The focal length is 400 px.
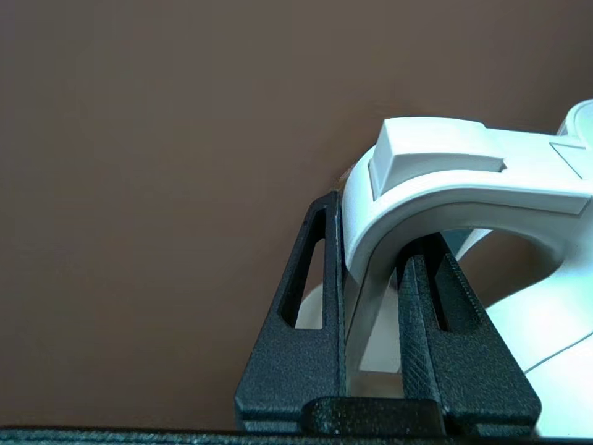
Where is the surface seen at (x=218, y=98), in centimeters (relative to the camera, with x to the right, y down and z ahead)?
(-8.2, -13.2, 44.2)

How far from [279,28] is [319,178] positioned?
0.179 meters

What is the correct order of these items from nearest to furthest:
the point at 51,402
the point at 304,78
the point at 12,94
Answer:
the point at 12,94, the point at 304,78, the point at 51,402

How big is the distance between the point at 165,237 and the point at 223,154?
0.390 feet

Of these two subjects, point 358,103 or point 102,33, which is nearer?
point 102,33

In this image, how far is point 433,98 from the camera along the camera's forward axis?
1.697ft

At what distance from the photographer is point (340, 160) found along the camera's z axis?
1.693 ft

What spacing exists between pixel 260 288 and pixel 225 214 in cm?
12.2

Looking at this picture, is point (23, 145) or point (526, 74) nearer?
point (23, 145)

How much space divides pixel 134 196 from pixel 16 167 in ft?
0.347

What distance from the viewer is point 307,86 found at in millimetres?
465

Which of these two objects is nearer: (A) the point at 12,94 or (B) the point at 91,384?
(A) the point at 12,94

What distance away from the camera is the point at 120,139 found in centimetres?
43.1

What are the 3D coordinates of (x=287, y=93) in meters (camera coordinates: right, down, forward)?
(-0.009, -0.145, 0.461)

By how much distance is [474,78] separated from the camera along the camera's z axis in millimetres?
523

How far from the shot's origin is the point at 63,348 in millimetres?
506

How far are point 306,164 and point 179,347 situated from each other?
0.979ft

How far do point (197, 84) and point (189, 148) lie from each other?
0.225ft

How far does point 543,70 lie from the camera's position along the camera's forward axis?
1.800 ft

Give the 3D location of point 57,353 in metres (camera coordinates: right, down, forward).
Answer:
(-0.284, 0.157, 0.507)

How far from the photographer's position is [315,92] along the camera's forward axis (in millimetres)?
469

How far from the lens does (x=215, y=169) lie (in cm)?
47.3

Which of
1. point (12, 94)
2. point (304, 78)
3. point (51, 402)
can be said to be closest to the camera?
point (12, 94)
